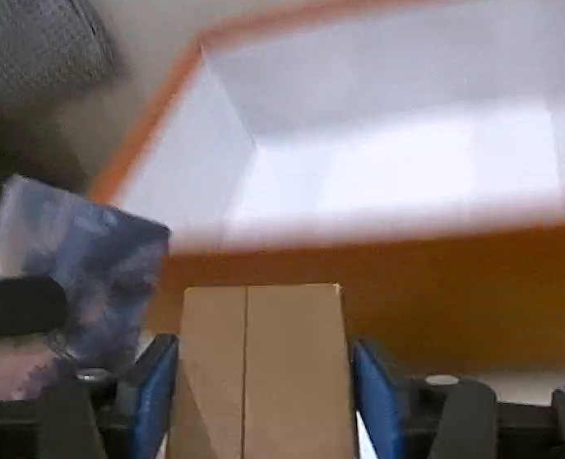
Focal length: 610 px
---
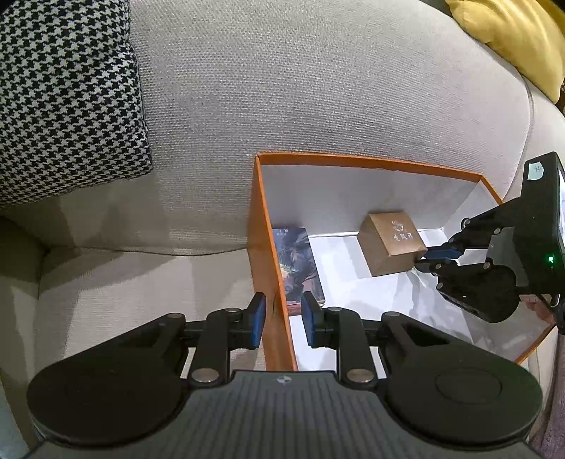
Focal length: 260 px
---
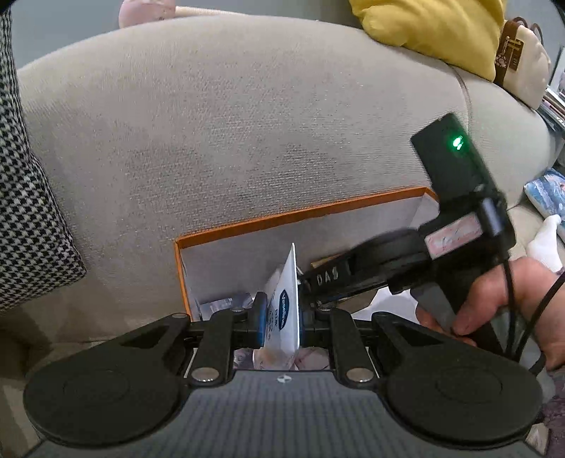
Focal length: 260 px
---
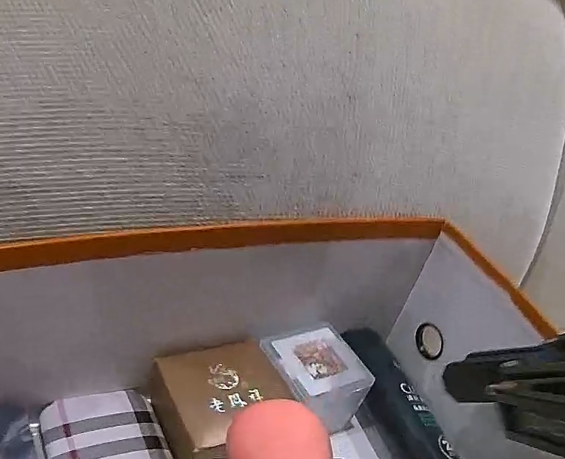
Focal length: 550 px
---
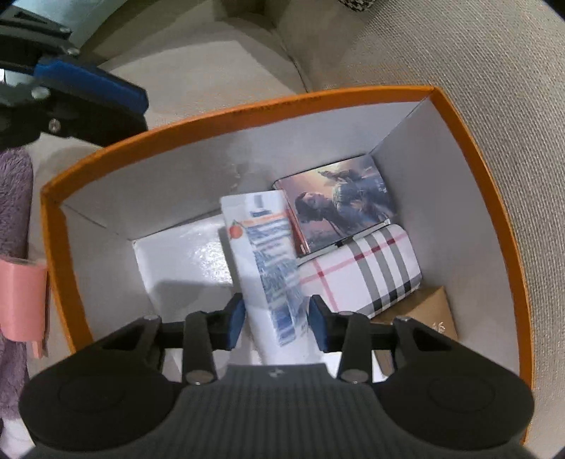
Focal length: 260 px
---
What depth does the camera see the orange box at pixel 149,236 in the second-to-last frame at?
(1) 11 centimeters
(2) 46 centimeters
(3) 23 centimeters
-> (3) 23 centimeters
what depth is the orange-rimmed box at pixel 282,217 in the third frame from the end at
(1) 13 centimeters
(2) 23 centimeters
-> (2) 23 centimeters
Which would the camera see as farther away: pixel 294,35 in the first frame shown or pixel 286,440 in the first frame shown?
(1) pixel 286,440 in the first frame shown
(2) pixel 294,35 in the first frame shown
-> (2) pixel 294,35 in the first frame shown
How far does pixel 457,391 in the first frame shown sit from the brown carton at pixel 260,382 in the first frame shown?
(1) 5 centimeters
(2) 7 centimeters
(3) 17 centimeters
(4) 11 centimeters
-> (1) 5 centimeters
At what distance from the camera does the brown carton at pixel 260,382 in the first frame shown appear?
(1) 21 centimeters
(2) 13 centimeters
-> (2) 13 centimeters
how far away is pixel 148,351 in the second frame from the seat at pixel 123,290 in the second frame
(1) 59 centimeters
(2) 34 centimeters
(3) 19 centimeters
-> (3) 19 centimeters
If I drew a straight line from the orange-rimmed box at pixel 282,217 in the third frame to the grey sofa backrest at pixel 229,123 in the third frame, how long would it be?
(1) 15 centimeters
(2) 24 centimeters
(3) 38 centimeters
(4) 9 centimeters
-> (4) 9 centimeters
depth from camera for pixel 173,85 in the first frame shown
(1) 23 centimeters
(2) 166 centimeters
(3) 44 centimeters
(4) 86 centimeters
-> (3) 44 centimeters
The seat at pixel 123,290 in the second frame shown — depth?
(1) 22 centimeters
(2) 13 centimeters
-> (1) 22 centimeters
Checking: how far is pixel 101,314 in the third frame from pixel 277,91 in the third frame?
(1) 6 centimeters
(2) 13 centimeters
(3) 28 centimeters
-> (3) 28 centimeters
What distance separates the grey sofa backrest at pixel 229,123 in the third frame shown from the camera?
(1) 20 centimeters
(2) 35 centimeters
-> (1) 20 centimeters
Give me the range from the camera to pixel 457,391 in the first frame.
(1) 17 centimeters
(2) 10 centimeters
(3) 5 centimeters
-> (2) 10 centimeters
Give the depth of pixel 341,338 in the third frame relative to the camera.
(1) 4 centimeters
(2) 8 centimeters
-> (2) 8 centimeters
